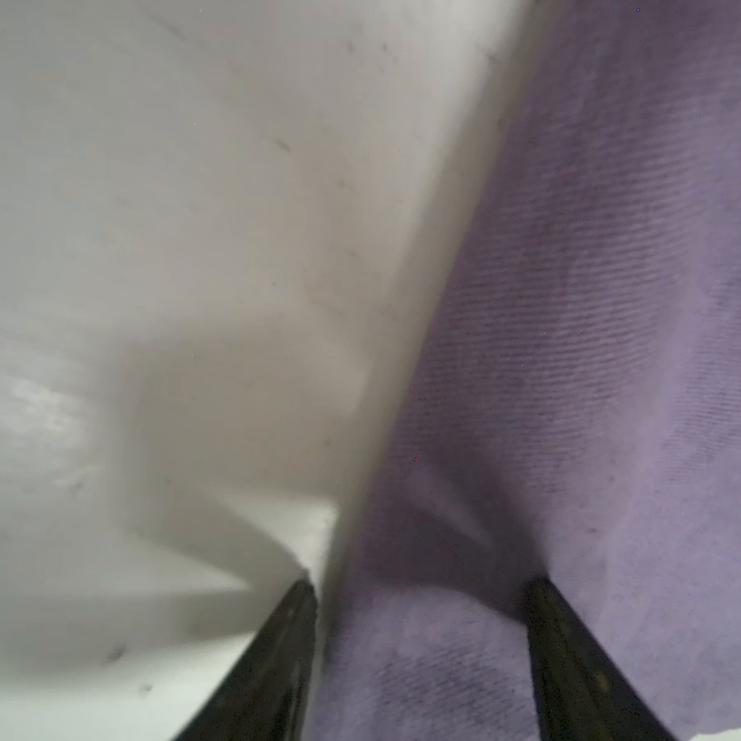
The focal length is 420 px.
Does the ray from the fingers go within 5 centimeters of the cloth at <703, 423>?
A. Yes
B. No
B
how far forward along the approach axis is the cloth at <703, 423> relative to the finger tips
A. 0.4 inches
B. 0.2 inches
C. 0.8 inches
C
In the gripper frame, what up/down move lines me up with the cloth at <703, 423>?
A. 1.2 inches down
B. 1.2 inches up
B
